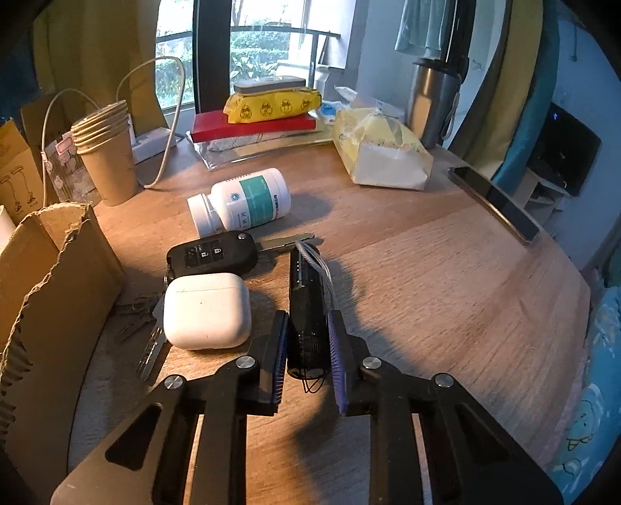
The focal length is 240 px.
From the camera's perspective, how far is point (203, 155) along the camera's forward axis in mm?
281

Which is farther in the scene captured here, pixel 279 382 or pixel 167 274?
pixel 167 274

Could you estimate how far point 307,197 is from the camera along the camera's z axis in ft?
0.75

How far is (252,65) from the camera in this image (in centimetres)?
188.0

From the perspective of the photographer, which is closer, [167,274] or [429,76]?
[167,274]

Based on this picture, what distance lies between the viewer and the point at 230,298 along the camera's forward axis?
0.12m

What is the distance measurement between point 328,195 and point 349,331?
0.465ft

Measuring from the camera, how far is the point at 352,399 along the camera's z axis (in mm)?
66

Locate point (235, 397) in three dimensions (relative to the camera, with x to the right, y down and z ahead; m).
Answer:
(-0.022, 0.043, 0.061)

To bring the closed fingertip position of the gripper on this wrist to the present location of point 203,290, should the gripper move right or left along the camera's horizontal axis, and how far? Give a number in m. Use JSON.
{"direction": "left", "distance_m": 0.059}

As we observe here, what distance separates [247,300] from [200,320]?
0.095ft

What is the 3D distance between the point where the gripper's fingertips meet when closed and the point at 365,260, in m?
0.07

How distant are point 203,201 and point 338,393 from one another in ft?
0.49

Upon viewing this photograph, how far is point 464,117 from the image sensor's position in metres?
0.71

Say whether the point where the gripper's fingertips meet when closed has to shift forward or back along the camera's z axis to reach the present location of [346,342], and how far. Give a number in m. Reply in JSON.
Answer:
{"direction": "back", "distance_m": 0.037}

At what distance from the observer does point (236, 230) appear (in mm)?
174

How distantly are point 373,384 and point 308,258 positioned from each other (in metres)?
0.09

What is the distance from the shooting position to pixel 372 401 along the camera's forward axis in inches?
2.58

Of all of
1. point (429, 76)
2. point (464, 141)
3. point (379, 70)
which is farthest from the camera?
point (379, 70)

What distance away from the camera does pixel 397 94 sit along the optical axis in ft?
6.20

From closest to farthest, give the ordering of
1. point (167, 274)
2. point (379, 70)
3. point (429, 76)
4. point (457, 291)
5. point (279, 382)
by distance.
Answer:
point (279, 382) < point (167, 274) < point (457, 291) < point (429, 76) < point (379, 70)

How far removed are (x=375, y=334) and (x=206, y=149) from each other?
30.9cm

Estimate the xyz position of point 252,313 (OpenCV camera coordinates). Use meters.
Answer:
(-0.034, 0.038, 0.145)

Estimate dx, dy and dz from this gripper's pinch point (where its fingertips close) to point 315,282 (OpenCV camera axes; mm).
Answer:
(4, -20, 5)

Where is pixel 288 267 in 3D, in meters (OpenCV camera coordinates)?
(-0.013, 0.009, 0.172)

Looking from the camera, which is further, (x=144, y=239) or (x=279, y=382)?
(x=144, y=239)

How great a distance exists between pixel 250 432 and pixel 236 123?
1.108 ft
